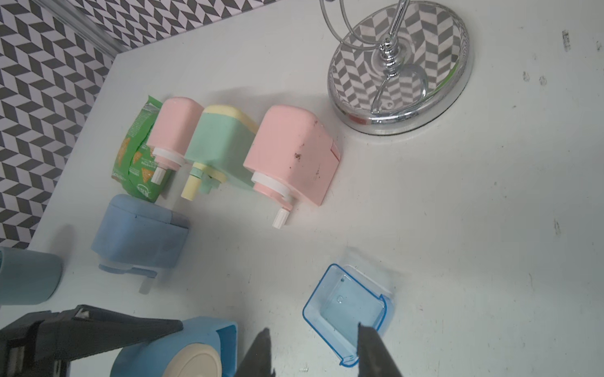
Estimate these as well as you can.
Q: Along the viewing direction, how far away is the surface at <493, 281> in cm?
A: 21.1 cm
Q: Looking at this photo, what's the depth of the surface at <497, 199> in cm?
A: 22.8 cm
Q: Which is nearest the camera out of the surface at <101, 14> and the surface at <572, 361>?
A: the surface at <572, 361>
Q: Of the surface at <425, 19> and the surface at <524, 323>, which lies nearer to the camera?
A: the surface at <524, 323>
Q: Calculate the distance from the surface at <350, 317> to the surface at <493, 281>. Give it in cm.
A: 11.0 cm
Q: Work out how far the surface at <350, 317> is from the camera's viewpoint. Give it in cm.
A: 23.7 cm
